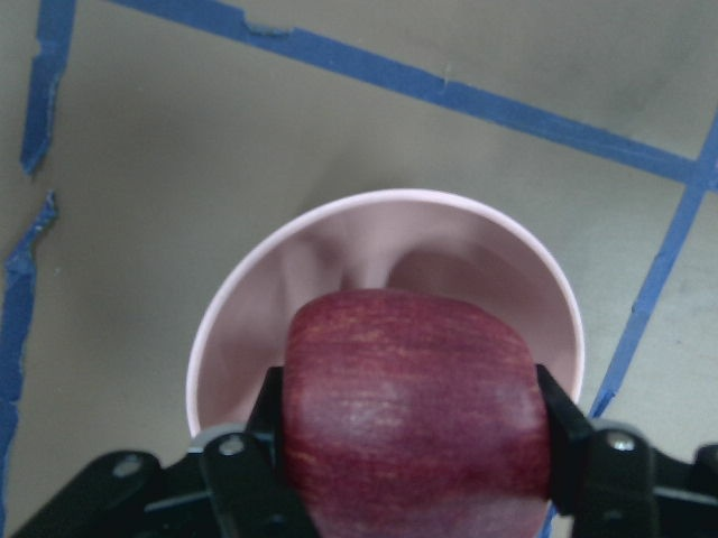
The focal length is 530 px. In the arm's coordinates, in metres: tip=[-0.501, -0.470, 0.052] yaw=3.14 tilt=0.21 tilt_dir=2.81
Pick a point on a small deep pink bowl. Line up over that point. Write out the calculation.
Small deep pink bowl: pixel (430, 241)
Spot straight below the gripper: (406, 394)
Gap right in the image ≈ 0.022 m
Gap up in the image ≈ 0.036 m
Image right, in the arm's axes = (cos(yaw), sin(yaw)) = (cos(3.14), sin(3.14)) = (-1.000, 0.002)
Image up, in the arm's axes = (-sin(yaw), cos(yaw)) = (-0.002, -1.000)
Move = gap right · image right + gap up · image up = 0.022 · (-1.000, 0.002) + 0.036 · (-0.002, -1.000) = (-0.022, -0.036) m
New position = tip + move = (-0.501, -0.470) + (-0.022, -0.036) = (-0.523, -0.506) m
Distance to move = √((-0.022)² + (-0.036)²) = 0.042 m
Lined up already (within 0.02 m)? 0.042 ≥ 0.02, so no
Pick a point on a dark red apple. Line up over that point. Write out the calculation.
Dark red apple: pixel (417, 426)
Spot straight below the gripper: (406, 394)
Gap right in the image ≈ -0.006 m (measured parallel to the ground, though from here the point appears right of the landing spot)
Gap up in the image ≈ 0.012 m (measured parallel to the ground, though from here the point appears below the landing spot)
Image right, in the arm's axes = (cos(yaw), sin(yaw)) = (cos(3.14), sin(3.14)) = (-1.000, 0.002)
Image up, in the arm's axes = (-sin(yaw), cos(yaw)) = (-0.002, -1.000)
Move = gap right · image right + gap up · image up = -0.006 · (-1.000, 0.002) + 0.012 · (-0.002, -1.000) = (0.006, -0.012) m
New position = tip + move = (-0.501, -0.470) + (0.006, -0.012) = (-0.495, -0.482) m
Distance to move = √(0.006² + (-0.012)²) = 0.013 m
Lined up already (within 0.02 m)? 0.013 < 0.02, so yes
